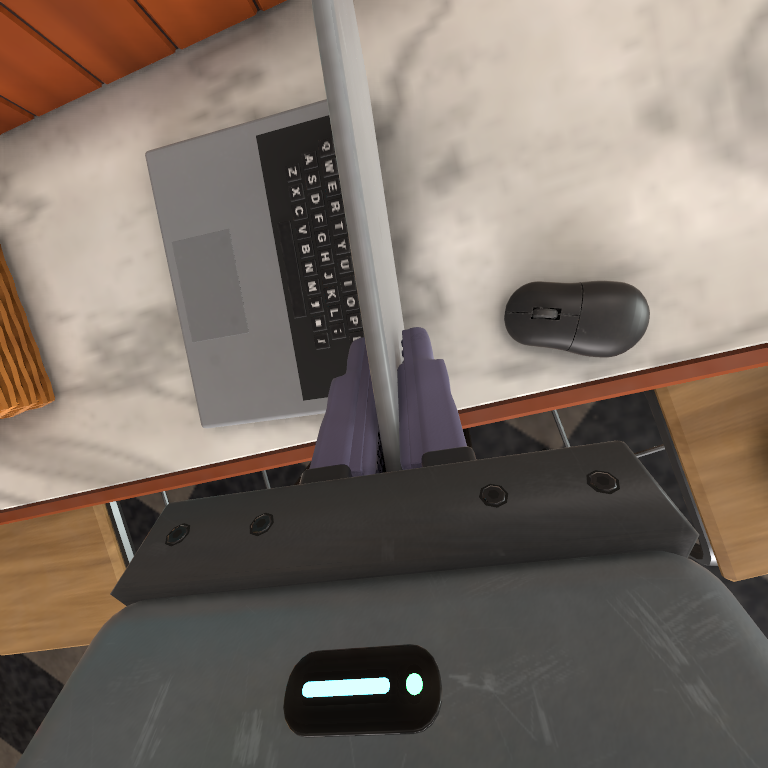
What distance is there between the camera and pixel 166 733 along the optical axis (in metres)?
0.041

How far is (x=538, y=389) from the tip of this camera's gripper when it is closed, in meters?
0.215

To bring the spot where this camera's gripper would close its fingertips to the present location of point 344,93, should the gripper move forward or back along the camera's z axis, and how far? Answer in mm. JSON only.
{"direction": "back", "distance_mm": 66}

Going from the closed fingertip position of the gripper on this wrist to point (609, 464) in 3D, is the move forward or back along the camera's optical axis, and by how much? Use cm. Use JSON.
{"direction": "back", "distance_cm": 9.4}

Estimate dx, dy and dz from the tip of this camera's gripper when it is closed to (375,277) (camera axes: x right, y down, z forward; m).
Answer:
(-0.007, -0.018, -0.060)

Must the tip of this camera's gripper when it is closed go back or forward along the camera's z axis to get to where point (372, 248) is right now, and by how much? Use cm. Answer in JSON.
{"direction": "back", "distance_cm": 5.9}

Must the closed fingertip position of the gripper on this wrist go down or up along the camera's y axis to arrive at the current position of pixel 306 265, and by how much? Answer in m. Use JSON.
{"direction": "up", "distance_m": 0.100}

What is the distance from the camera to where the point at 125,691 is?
0.046m

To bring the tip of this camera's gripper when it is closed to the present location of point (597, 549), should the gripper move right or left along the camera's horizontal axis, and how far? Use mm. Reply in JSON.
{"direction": "right", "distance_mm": 26}

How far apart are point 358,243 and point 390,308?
5.0 cm

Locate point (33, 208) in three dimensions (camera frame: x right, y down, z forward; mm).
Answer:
(-384, -192, 374)

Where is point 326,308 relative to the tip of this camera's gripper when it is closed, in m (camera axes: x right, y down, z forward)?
(-0.059, -0.060, 0.168)

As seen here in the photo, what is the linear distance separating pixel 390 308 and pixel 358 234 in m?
0.051

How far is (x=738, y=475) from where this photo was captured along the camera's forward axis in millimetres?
441

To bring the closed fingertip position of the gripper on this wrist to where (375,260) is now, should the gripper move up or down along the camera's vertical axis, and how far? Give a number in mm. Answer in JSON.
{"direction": "up", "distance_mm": 25}

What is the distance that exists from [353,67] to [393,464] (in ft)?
0.473

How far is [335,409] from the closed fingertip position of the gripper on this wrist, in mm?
54

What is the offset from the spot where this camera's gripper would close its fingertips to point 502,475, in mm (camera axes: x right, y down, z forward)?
(17, 27, -91)

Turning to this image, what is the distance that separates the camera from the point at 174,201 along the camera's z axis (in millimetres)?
331

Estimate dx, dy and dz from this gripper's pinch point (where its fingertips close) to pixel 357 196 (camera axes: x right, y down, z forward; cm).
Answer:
(-1.1, -3.8, -6.4)
